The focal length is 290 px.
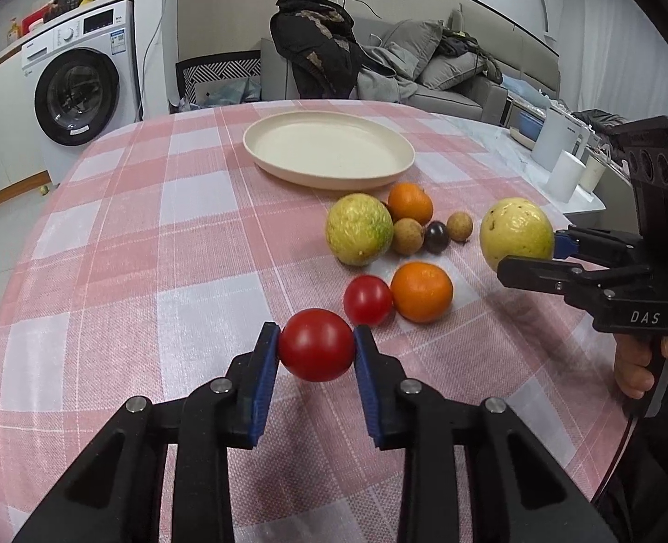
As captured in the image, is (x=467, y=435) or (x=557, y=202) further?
(x=557, y=202)

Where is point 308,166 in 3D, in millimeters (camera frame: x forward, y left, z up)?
(290, 27, 112)

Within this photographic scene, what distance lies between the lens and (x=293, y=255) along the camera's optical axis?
0.206 meters

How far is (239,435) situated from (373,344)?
2.37 inches

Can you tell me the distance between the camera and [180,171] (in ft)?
0.880

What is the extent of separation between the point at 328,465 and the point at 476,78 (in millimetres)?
1973

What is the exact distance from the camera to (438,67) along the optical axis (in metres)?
1.308

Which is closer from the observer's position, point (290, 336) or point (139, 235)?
point (290, 336)

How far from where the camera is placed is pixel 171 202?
0.754 feet

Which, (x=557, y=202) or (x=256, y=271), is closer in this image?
(x=256, y=271)

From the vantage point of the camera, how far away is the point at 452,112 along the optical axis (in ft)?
4.276

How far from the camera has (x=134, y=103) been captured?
87.9 cm

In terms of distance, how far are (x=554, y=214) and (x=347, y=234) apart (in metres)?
0.358

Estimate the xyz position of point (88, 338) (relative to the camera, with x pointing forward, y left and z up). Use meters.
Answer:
(0.130, 0.157, -0.046)

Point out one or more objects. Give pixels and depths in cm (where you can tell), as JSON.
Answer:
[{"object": "red tomato", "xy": [317, 351], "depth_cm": 10.4}, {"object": "black coat", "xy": [314, 45], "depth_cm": 81.9}, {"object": "dark plum", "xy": [437, 237], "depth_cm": 21.4}, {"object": "washing machine", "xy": [77, 82]}, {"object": "empty cream plate", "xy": [328, 152], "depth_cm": 32.0}]

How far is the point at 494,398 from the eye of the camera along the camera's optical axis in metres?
0.071

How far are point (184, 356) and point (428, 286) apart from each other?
0.146m

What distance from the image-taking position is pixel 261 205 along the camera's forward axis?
24.1cm
